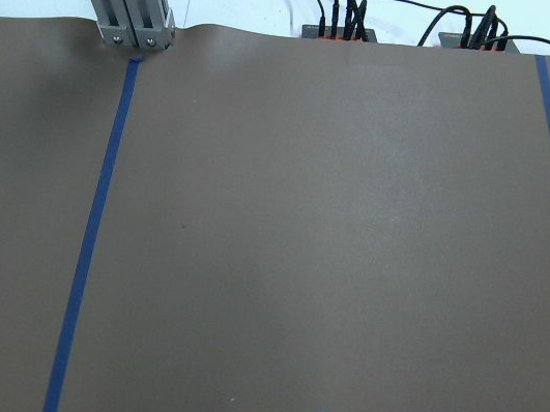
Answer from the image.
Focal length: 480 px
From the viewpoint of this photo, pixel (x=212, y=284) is 37.5 centimeters away.
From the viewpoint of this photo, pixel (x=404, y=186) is 41.6 centimeters away.
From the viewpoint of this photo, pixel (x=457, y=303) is 37.4 centimeters away.
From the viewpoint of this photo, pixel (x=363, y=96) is 45.5 centimeters away.
